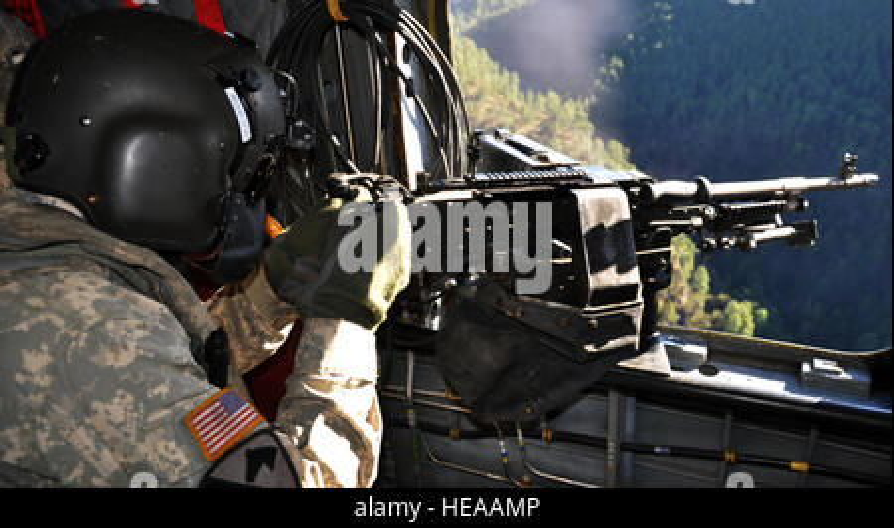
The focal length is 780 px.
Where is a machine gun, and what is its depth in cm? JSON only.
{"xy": [579, 266], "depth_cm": 111.9}
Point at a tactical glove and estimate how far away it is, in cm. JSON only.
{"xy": [326, 264], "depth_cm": 103.3}
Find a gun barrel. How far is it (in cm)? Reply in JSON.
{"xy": [747, 187], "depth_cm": 137.5}
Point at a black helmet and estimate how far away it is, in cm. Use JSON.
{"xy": [148, 128], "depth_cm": 89.5}
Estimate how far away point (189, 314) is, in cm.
102.1
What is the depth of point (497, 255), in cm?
113.6
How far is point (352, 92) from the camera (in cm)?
173.0
